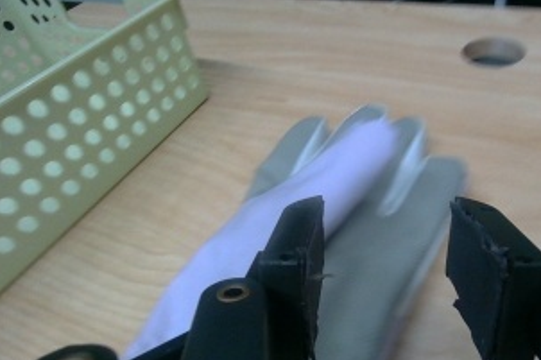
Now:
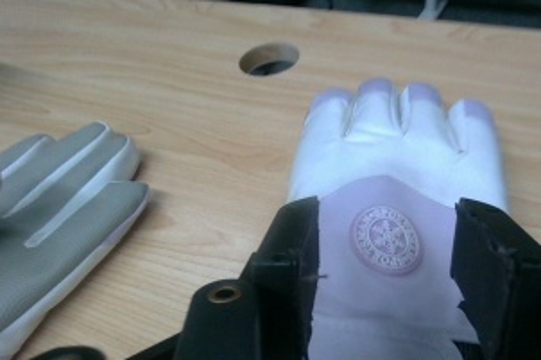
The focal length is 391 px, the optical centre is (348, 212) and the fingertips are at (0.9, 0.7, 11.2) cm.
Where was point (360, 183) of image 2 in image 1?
out of view
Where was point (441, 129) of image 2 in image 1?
out of view
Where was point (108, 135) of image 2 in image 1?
[390, 117]
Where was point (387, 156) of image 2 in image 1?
out of view
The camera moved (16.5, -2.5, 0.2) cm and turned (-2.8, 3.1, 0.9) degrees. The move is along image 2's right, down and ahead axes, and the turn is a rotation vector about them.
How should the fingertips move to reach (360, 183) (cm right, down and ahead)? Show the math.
Match in image 1: out of view, so can't triangulate
Estimated depth ≈ 17.0 cm
Right of the camera = (x − centre x) × depth ÷ focal length = (360 − 348) × 17.0 ÷ 391 = 0.5 cm
Down from the camera = (y − centre y) × depth ÷ focal length = (183 − 212) × 17.0 ÷ 391 = -1.3 cm
From the fingertips = (right, down, depth) − fingertips = (0.5, -1.3, 17.0) − (0.9, 0.7, 11.2) = (-0.4, -2.0, 5.8) cm
Is that point where the fingertips would close? no
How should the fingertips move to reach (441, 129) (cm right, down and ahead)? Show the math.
Match in image 1: out of view, so can't triangulate
Estimated depth ≈ 19.9 cm
Right of the camera = (x − centre x) × depth ÷ focal length = (441 − 348) × 19.9 ÷ 391 = 4.7 cm
Down from the camera = (y − centre y) × depth ÷ focal length = (129 − 212) × 19.9 ÷ 391 = -4.2 cm
From the fingertips = (right, down, depth) − fingertips = (4.7, -4.2, 19.9) − (0.9, 0.7, 11.2) = (3.8, -4.9, 8.7) cm
Is that point where the fingertips would close? no
